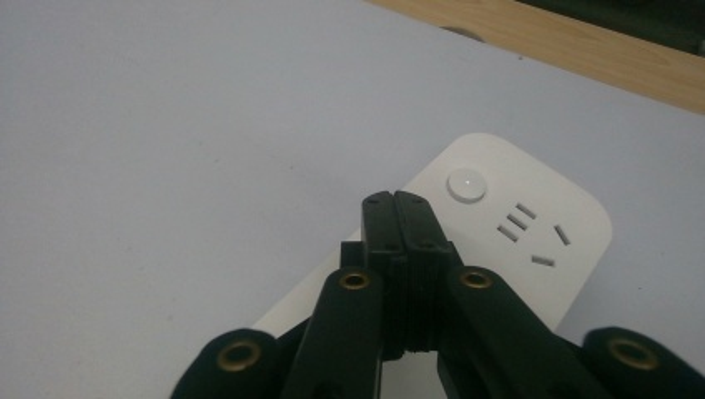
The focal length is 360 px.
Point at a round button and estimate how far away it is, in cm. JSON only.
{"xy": [466, 185], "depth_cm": 13.2}
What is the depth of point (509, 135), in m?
0.186
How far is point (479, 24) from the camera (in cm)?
25.4
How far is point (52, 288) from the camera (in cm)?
14.1
